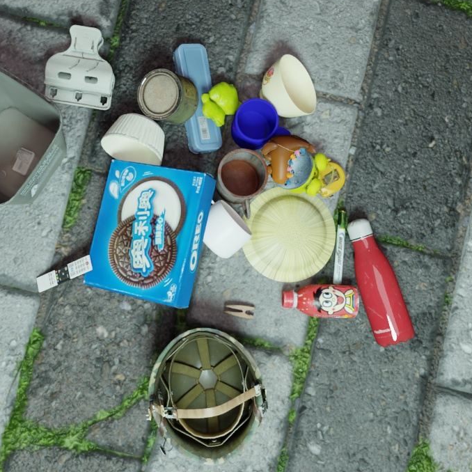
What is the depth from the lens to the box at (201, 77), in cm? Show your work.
Edges: (187, 43), (207, 153)
Real span across the line of sight ≈ 21.3 cm
Span in pixels = √((207 − 187)² + (153 − 43)²) = 112 px
Focal length ≈ 640 px
Distance from the camera = focal length × real span / span in pixels = 640 × 21.3 / 112 = 121.7 cm
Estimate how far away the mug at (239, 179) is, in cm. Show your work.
Edges: (255, 150), (228, 202)
Real span across the line of sight ≈ 10.7 cm
Span in pixels = √((255 − 228)² + (202 − 150)²) = 59 px
Distance from the camera = focal length × real span / span in pixels = 640 × 10.7 / 59 = 116.1 cm
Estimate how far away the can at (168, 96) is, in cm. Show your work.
Edges: (137, 96), (199, 96)
Real span across the line of sight ≈ 11.2 cm
Span in pixels = 199 − 137 = 62 px
Distance from the camera = focal length × real span / span in pixels = 640 × 11.2 / 62 = 115.6 cm
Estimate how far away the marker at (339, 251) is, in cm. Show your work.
Edges: (342, 209), (337, 284)
Real span across the line of sight ≈ 14.5 cm
Span in pixels = √((342 − 337)² + (284 − 209)²) = 75 px
Distance from the camera = focal length × real span / span in pixels = 640 × 14.5 / 75 = 123.7 cm
